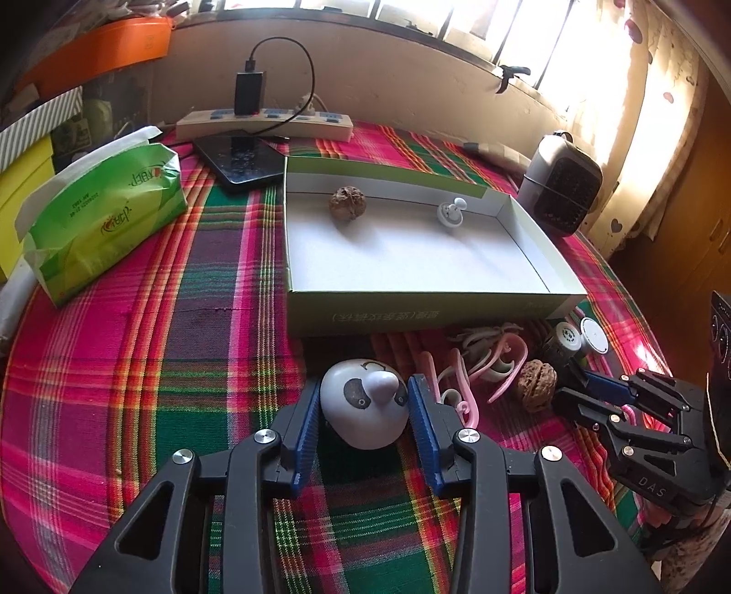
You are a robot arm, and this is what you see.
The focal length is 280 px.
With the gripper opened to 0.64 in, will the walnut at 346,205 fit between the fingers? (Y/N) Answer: N
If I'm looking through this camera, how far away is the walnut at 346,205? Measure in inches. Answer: 7.7 in
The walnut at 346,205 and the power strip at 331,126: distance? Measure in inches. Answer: 8.4 in
